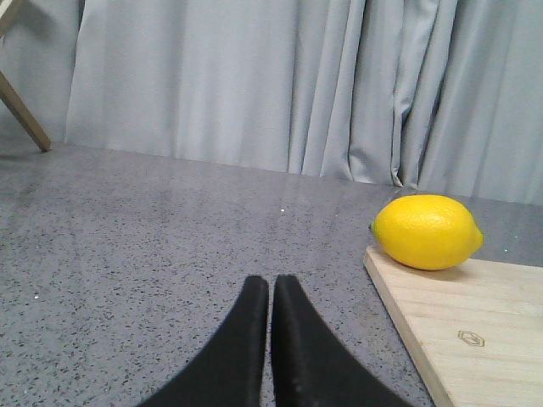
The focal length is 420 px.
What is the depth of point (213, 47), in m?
0.69
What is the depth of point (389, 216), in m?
0.37
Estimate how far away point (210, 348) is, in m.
0.08
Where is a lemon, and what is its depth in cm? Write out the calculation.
Location: (428, 232)
Opposite edges: (393, 257), (462, 205)
Apparent size = √((462 - 393)² + (257 - 205)²) = 86 px
Actual size ≈ 7.5 cm
Depth = focal length × actual size / apparent size = 420 × 7.5 / 86 = 36.6 cm
